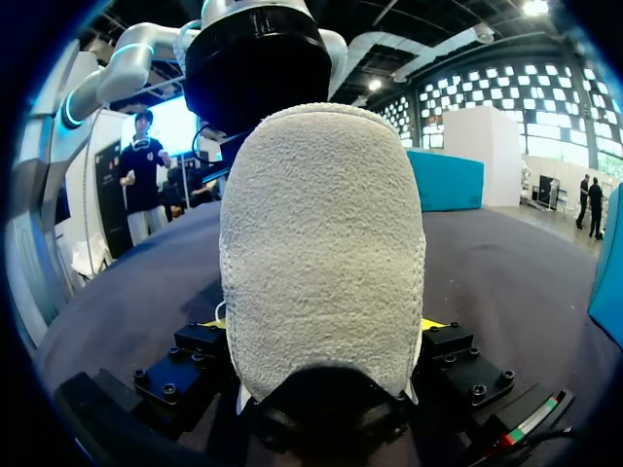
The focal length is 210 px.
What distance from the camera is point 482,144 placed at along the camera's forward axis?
3.357 m

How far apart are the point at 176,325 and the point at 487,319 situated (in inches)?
10.14

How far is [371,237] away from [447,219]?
0.405 metres

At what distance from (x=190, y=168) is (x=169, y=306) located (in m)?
4.112

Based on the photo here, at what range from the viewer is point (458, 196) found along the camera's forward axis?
1.443 feet

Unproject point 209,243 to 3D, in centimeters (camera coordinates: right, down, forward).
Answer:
(-19.8, 0.8, 31.4)

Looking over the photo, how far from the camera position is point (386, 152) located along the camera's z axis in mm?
58

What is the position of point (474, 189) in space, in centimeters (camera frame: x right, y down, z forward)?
(41.7, -13.9, 44.9)

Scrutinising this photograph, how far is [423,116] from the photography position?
16.122ft

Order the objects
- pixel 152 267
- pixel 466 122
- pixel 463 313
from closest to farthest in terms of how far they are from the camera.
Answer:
pixel 463 313 → pixel 152 267 → pixel 466 122

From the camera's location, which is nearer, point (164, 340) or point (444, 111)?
point (164, 340)

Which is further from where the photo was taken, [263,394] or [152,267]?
[152,267]

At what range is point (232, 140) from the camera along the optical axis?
106 millimetres

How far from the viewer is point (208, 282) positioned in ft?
0.648

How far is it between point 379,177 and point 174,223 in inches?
25.67

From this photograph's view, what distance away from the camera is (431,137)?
494.7 cm

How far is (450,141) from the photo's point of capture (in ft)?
13.871

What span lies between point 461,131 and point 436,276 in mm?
5624

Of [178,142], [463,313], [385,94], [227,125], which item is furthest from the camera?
[385,94]

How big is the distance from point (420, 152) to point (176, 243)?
1.753ft

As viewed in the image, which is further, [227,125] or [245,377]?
[227,125]

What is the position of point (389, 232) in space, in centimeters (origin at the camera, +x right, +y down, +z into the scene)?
(1.8, -0.2, 5.6)

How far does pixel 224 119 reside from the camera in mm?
89
